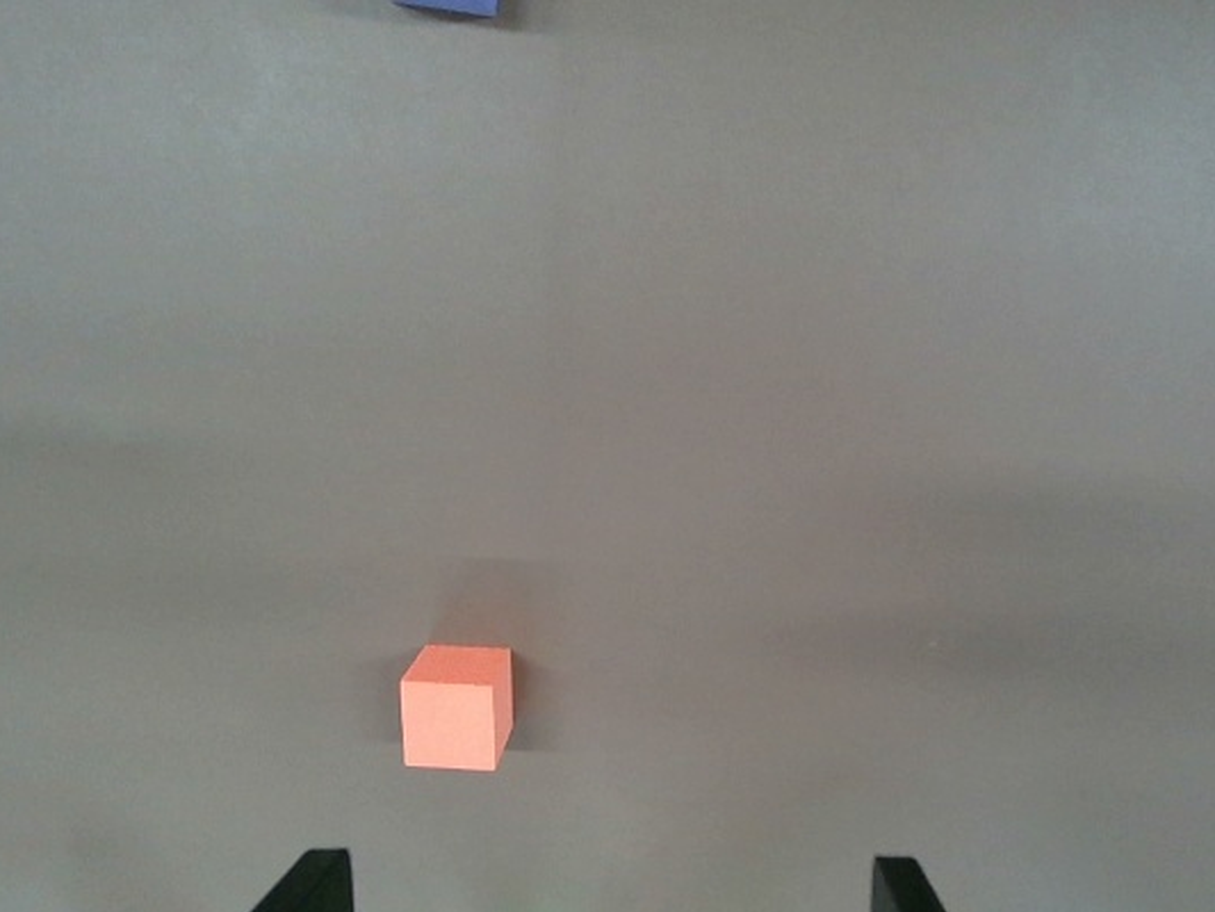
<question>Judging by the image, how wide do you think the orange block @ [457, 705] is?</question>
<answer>2.8 inches wide.</answer>
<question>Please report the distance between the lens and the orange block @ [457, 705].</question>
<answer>Around 22.4 inches.</answer>
